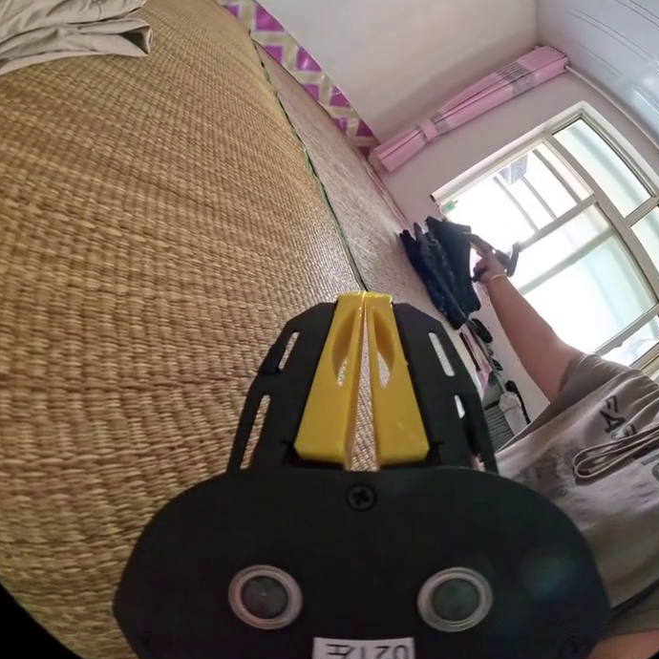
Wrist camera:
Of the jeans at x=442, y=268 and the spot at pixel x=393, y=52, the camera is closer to the jeans at x=442, y=268.
